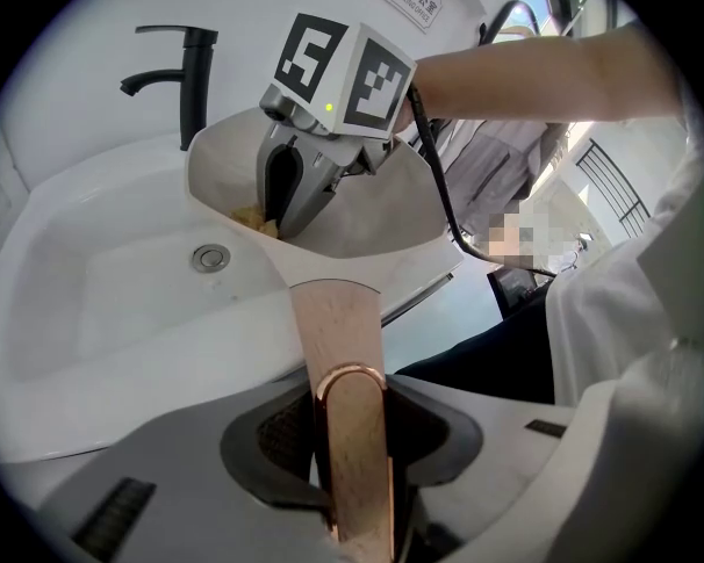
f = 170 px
Prompt: What's the range from the camera to the scrubber located at (251, 218)? No need to be exact.
Response: About 16 centimetres

Prompt: please estimate depth for the spot at pixel (201, 272)
No need to be exact.
Response: About 22 centimetres

Prompt: How far does the spot at pixel (279, 148) lie from the point of view of this shot? No need to be exact.
Response: About 13 centimetres

Prompt: What's the distance from my viewpoint to the spot at pixel (357, 434)? No need to be exact.
Response: About 8 centimetres

Prompt: What depth would a depth sensor at the camera report for the spot at pixel (329, 135)? No need to be exact.
Response: About 10 centimetres

Prompt: Camera-to-spot at pixel (311, 399) range? No need to be exact.
Response: About 8 centimetres

Prompt: I want to know how far the spot at pixel (234, 261) is from the camera. No need to be exact.
Response: About 25 centimetres

Prompt: what depth is the spot at pixel (295, 131) at
No need to be exact.
Response: About 11 centimetres

